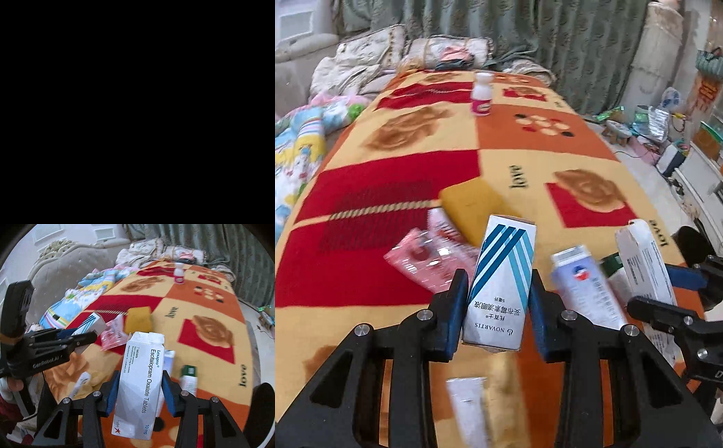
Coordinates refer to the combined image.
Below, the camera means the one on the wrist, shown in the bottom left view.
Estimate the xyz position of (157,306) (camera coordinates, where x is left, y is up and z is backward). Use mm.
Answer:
(-62, 127, -321)

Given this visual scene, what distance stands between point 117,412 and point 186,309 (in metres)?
0.32

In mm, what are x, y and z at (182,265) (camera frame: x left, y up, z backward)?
(-198, 363, -342)

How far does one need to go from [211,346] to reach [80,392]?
0.31 meters

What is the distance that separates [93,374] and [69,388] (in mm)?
81

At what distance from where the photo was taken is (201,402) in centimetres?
6.5

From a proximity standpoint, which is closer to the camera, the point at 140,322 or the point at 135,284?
the point at 140,322

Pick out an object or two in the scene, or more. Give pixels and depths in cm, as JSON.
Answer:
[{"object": "green-and-white carton", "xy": [189, 377], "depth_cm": 15.9}, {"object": "striped carton", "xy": [91, 325], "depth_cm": 14.3}, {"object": "grey-and-white Lexapro tablet box", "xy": [140, 384], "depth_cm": 9.9}]

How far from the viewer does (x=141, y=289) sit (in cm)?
41.5

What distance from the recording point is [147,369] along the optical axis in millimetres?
103

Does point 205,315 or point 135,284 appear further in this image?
point 135,284

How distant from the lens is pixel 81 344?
0.13 metres

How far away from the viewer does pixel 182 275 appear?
38.0 cm

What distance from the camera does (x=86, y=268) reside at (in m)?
0.94

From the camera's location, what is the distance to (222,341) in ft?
0.68

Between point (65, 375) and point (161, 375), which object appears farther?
point (65, 375)

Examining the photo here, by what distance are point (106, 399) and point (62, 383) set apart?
232 millimetres

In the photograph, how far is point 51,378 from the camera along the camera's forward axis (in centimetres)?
22.7
